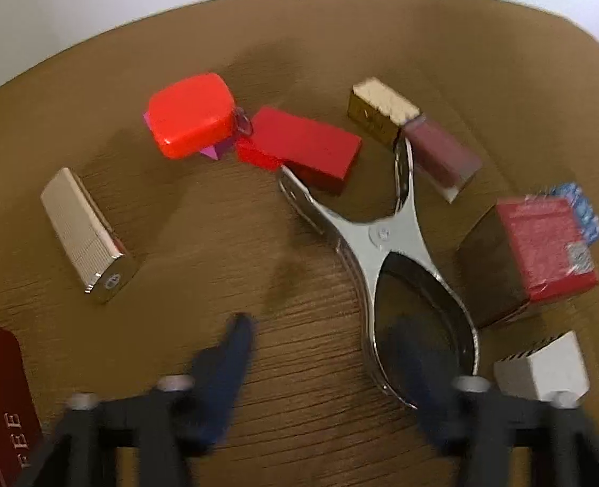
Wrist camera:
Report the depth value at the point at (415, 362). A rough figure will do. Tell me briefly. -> The depth is 9 centimetres.
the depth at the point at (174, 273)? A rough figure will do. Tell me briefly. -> About 15 centimetres.
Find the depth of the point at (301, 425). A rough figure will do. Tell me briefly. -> 13 centimetres.
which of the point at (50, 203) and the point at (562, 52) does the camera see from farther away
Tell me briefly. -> Farther: the point at (562, 52)
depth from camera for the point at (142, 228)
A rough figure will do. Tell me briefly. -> I'd say 17 centimetres.
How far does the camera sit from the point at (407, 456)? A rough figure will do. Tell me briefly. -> Roughly 12 centimetres.
